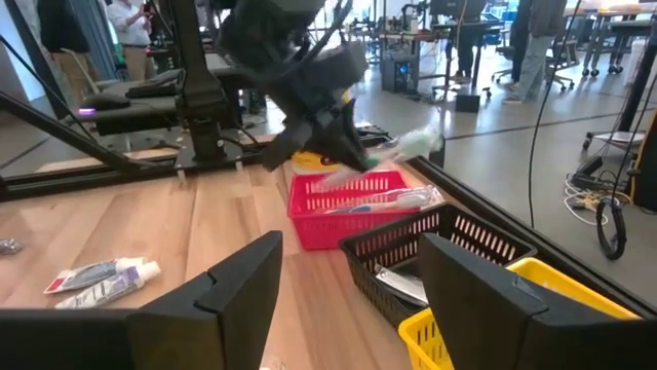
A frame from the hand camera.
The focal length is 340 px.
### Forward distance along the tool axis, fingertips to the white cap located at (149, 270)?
around 212 millimeters

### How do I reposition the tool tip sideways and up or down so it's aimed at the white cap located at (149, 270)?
left by 204 millimeters and down by 157 millimeters

